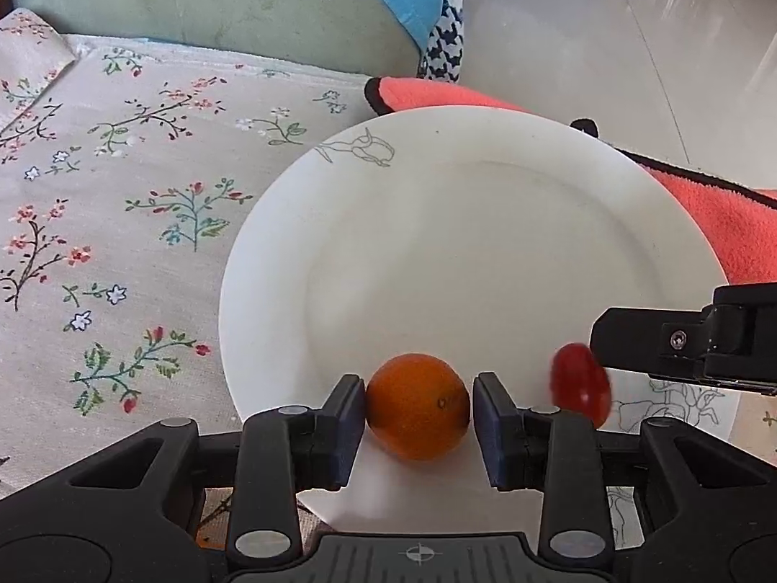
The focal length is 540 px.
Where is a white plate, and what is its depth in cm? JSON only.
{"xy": [475, 239], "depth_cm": 23.2}
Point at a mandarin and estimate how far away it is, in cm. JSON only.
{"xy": [415, 398], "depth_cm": 13.9}
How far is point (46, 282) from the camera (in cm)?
18.7
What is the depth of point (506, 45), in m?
1.086
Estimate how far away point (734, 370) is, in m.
0.096
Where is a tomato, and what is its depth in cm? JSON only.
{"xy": [579, 383], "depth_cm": 17.2}
